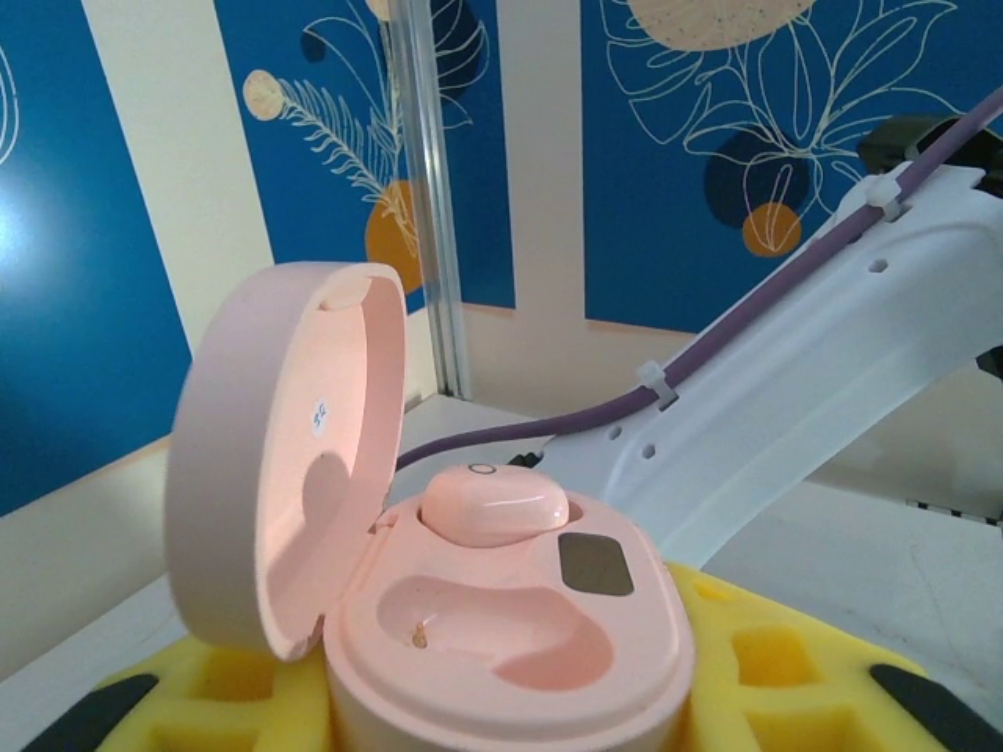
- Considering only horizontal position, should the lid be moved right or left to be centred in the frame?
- right
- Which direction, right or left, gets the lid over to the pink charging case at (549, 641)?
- right
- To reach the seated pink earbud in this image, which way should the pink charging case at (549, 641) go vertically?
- up
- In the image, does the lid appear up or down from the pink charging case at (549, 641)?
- up
